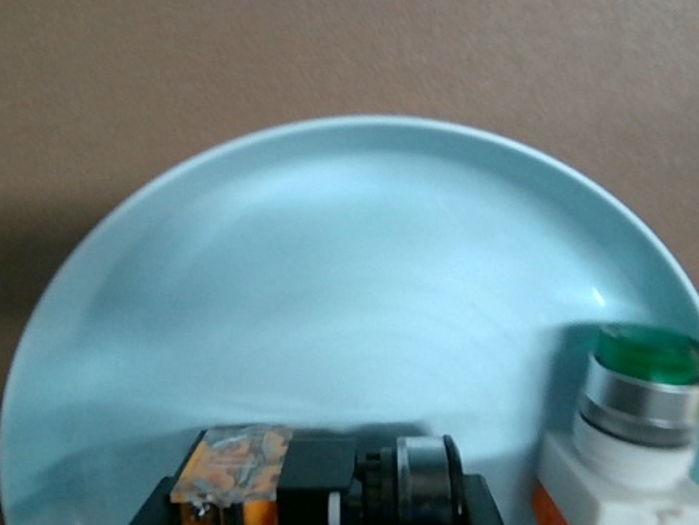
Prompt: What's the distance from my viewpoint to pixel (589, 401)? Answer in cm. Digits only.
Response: 14.5

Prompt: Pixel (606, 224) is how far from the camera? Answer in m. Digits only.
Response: 0.143

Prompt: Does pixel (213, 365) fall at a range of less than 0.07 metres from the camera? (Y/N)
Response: N

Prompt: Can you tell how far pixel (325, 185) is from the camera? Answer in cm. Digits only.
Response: 14.9

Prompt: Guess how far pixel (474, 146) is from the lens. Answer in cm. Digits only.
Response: 13.7

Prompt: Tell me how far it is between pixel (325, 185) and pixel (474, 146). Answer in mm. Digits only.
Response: 37

